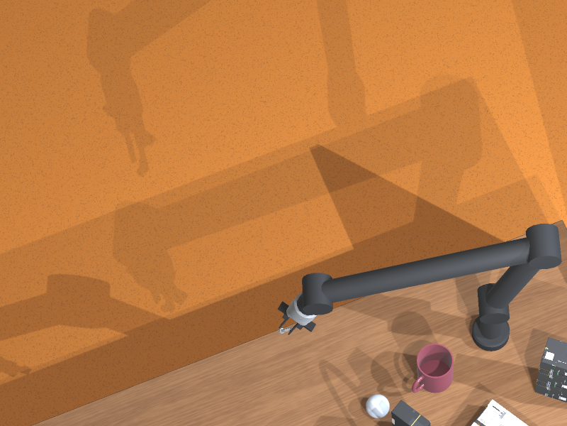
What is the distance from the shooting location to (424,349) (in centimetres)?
330.5

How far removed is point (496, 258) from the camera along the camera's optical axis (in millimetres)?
2963

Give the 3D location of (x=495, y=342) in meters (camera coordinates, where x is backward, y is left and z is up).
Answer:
(-3.359, -0.512, -0.313)

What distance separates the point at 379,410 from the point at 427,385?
131mm

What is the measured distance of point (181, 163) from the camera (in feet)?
14.452

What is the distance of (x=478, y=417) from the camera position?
128.15 inches

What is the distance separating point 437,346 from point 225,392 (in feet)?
1.754

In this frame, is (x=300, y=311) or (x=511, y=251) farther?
(x=300, y=311)

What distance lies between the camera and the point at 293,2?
15.205 feet

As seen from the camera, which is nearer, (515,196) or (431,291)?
(431,291)

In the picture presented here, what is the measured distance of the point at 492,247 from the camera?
2.976m

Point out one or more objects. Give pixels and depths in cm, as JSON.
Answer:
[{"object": "ball", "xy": [377, 406], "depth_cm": 329.6}]

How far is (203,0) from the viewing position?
4.674m

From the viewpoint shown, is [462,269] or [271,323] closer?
[462,269]

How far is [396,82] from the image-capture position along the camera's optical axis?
4.460m

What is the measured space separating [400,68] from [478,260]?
1606mm

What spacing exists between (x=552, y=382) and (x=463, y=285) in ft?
1.204

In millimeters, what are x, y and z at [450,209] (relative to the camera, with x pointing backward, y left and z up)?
(-4243, -510, 12)
